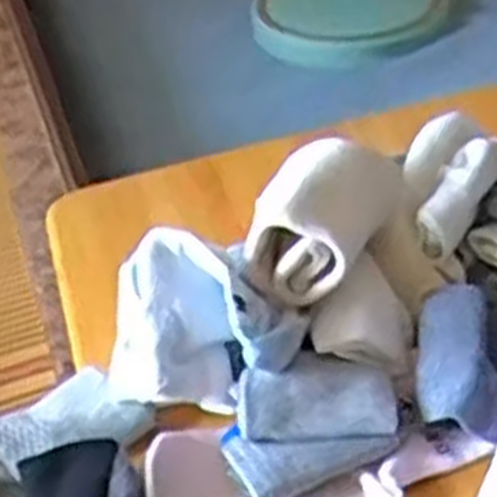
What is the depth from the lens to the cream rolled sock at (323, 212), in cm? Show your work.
Edges: (374, 149), (261, 291)
Real size across the view ≈ 10.0 cm
Apparent size = sqrt((374 - 261)^2 + (291 - 149)^2) = 181 px
Focal length ≈ 1090 px
Depth = focal length * real size / apparent size = 1090 * 10.0 / 181 = 60.2 cm
